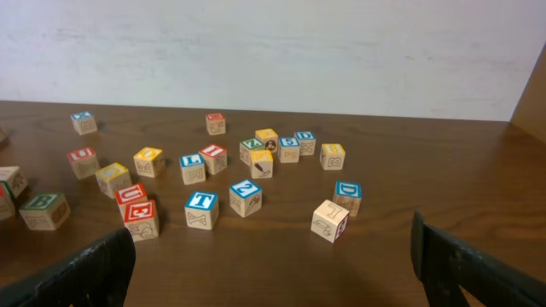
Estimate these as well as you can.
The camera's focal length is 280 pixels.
- Is the statement 'the ball block at (44, 211) is to the left of the gripper, as the camera sees it' true or false?
= true
- If the image were displayed upside down on a monitor, which of the ball block at (44, 211) or the yellow-faced cube at (333, 152) would a viewer see further down the screen?
= the yellow-faced cube
- Suppose I flip the picture like a mirror. Where does the yellow-faced cube at (333, 152) land relative to the ball block at (44, 211): left or right?
= left
